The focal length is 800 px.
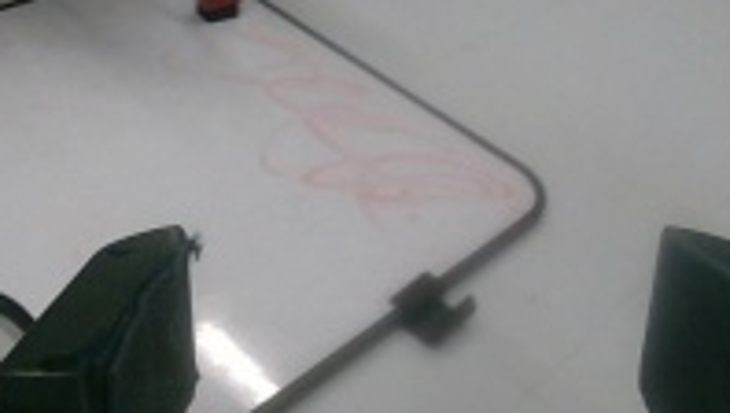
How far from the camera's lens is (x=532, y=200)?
0.866 ft

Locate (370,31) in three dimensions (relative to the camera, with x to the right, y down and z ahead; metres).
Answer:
(0.002, -0.072, 0.337)

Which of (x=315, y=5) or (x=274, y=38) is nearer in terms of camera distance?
(x=274, y=38)

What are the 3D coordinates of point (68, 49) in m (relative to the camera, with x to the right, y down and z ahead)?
(-0.108, -0.056, 0.293)

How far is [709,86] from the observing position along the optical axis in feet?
1.116

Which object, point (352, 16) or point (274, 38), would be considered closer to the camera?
point (274, 38)

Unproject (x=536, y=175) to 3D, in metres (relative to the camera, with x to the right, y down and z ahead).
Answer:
(0.059, -0.011, 0.280)

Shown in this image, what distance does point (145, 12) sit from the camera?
0.318 meters

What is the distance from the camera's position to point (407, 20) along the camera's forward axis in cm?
34.7

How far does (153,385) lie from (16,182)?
0.178m

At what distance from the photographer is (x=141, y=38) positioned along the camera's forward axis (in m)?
0.305

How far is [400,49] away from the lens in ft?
1.082

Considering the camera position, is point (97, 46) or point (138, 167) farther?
point (97, 46)

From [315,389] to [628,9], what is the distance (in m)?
0.265

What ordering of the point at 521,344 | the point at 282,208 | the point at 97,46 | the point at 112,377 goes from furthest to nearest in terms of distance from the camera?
the point at 97,46 → the point at 282,208 → the point at 521,344 → the point at 112,377

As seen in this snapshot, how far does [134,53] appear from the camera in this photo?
0.297m

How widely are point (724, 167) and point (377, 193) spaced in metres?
0.136

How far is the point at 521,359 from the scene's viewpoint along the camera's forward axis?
218mm

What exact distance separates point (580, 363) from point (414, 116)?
111 millimetres

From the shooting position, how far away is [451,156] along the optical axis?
0.276 meters

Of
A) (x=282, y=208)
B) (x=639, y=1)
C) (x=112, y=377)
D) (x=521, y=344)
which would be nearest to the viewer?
(x=112, y=377)

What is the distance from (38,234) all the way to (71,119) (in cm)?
5.3

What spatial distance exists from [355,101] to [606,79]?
111 mm
